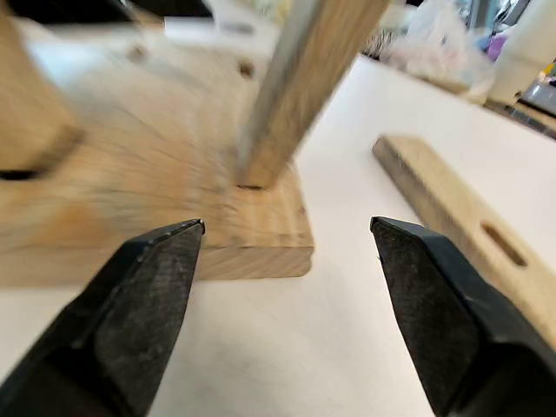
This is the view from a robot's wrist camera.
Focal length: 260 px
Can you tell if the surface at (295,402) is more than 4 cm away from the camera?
Yes.
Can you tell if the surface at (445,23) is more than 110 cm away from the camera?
No.
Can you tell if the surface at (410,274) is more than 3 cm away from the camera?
Yes.
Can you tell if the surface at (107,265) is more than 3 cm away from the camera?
Yes.
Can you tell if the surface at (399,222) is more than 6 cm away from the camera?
Yes.
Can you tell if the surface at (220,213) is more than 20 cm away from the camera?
No.
